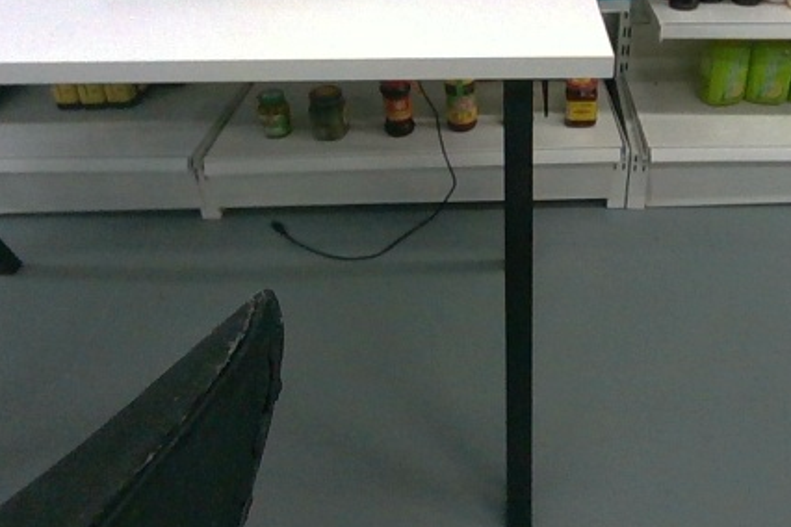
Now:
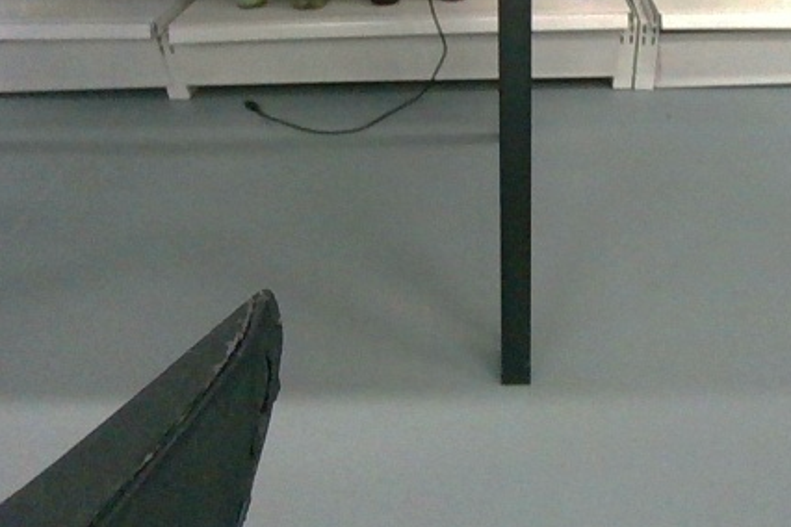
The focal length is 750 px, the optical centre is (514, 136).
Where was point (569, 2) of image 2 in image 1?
[567, 134]
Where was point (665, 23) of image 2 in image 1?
[654, 156]
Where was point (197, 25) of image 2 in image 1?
[230, 158]
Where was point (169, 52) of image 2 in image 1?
[204, 181]
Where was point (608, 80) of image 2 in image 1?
[602, 201]
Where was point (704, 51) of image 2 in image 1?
[691, 177]
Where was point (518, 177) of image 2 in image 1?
[522, 369]
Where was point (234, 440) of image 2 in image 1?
on the gripper
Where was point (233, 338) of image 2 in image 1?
on the gripper
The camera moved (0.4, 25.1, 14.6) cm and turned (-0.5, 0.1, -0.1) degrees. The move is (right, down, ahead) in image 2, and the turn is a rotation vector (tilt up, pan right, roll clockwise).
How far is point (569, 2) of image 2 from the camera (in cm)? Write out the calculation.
Match in image 1: (567, 134)
Lens distortion: small
With the camera's turn undone = (567, 134) rotated by (0.5, -0.1, 0.1) degrees = (566, 128)
Shift in y = 128 - 2 = 126 px
Pixels from centre = 128 - 136 = -8 px
Depth = (focal length * move down - pixels from centre * move ahead) / shift = (750 * 25.1 - (-8) * 14.6) / 126 = (18825 - (-116.8)) / 126 = 18941.8 / 126 = 150.3 cm
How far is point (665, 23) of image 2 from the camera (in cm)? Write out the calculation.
Match in image 1: (654, 156)
Lens distortion: small
With the camera's turn undone = (654, 156) rotated by (0.5, -0.1, 0.1) degrees = (653, 150)
Shift in y = 150 - 23 = 127 px
Pixels from centre = 150 - 136 = 14 px
Depth = (focal length * move down - pixels from centre * move ahead) / shift = (750 * 25.1 - 14 * 14.6) / 127 = (18825 - 204.4) / 127 = 18620.6 / 127 = 146.6 cm
